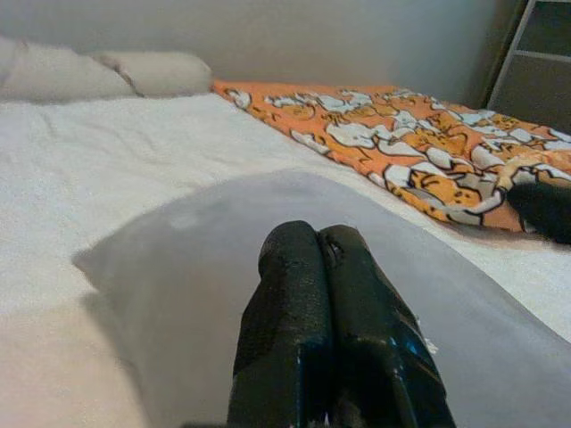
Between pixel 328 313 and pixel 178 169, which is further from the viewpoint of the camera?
pixel 178 169

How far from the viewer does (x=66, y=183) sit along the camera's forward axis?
1.736 ft

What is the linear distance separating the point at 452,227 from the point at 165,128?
59.1cm

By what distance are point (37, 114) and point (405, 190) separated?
75.0cm

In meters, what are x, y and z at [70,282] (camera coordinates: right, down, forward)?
(-0.216, 0.066, 0.362)

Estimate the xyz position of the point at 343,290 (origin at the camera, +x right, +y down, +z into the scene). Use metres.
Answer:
(0.010, 0.014, 0.067)

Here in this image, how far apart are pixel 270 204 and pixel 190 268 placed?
69mm

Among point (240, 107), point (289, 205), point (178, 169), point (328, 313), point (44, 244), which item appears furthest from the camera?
point (240, 107)

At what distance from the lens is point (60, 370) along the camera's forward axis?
0.920 feet

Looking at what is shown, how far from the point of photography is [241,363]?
0.061 m

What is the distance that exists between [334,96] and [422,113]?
11.05 inches

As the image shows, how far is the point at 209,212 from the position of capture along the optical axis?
26.2cm

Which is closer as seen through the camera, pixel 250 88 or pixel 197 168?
pixel 197 168

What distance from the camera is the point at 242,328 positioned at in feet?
0.223

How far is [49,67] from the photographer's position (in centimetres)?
83.6

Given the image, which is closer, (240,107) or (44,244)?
(44,244)

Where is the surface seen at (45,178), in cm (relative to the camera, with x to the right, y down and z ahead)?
(-35.5, -5.5, 53.5)

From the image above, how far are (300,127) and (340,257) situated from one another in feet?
2.654

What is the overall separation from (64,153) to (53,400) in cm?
47.3

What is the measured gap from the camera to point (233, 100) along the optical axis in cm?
100.4

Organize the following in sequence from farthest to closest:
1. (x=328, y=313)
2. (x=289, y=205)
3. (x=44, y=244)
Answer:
(x=44, y=244) > (x=289, y=205) > (x=328, y=313)

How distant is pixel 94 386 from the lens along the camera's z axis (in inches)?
10.73

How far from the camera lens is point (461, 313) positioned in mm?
178
